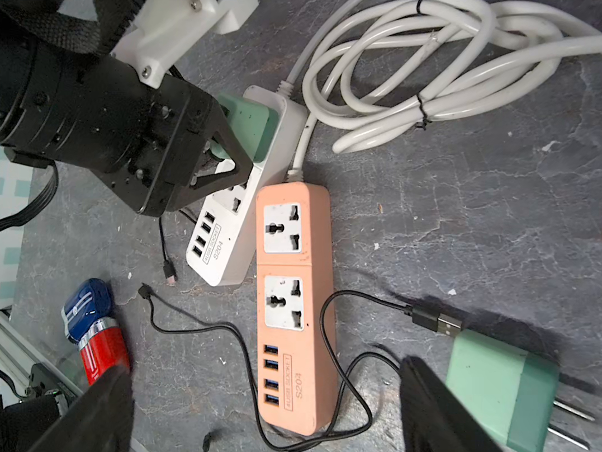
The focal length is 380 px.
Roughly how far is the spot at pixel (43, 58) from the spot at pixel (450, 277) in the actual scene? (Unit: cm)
24.5 centimeters.
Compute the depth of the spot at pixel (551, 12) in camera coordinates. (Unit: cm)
20.3 centimeters.
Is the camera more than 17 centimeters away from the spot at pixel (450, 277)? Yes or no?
Yes.
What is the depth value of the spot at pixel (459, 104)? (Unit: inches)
8.2 inches.
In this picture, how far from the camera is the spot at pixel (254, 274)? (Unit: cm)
33.1 centimeters.
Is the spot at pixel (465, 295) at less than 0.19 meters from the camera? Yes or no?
No.
